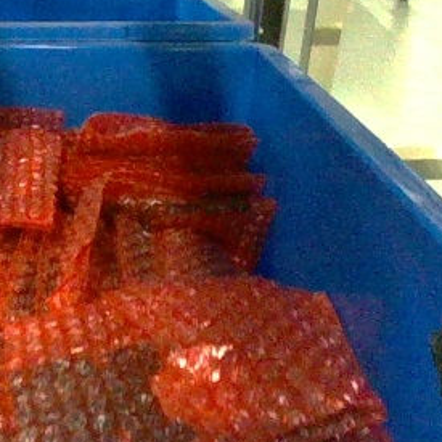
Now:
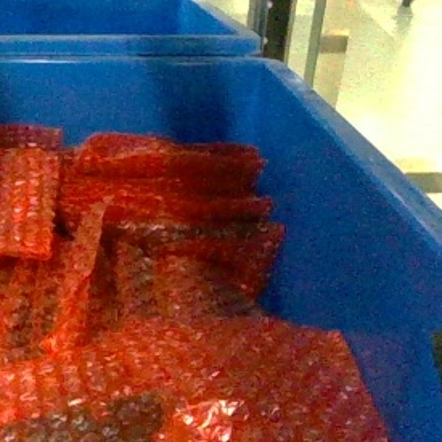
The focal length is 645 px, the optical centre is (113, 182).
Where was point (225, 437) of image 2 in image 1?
[215, 377]
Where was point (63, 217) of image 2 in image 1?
[65, 192]
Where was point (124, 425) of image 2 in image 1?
[123, 368]
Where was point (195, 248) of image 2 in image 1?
[190, 221]
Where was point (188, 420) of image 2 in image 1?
[182, 363]
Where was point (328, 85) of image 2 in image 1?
[323, 75]
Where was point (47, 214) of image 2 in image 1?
[50, 189]
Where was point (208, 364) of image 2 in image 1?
[200, 315]
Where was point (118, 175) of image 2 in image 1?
[117, 153]
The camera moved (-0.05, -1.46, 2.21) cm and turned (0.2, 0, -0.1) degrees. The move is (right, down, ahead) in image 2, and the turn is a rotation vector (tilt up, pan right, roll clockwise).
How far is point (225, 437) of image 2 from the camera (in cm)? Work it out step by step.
Match in image 1: (215, 377)
Lens distortion: small
Without the rotation = (215, 377) rotated by (-0.2, 0, 0.1) degrees = (215, 380)
Parallax in y = 380 - 437 = -57 px
Pixels from centre = 380 - 182 = 198 px
Depth = (focal length × move down - pixels from centre × move ahead) / parallax = (645 × (-1.46) - 198 × 2.21) / (-57) = (-941.7 - 437.58) / (-57) = -1379.28 / (-57) = 24.2 cm
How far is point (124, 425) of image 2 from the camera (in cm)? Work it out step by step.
Match in image 1: (123, 368)
Lens distortion: small
Without the rotation = (123, 368) rotated by (-0.2, 0, 0.1) degrees = (123, 370)
Parallax in y = 370 - 425 = -55 px
Pixels from centre = 370 - 182 = 188 px
Depth = (focal length × move down - pixels from centre × move ahead) / parallax = (645 × (-1.46) - 188 × 2.21) / (-55) = (-941.7 - 415.48) / (-55) = -1357.18 / (-55) = 24.7 cm
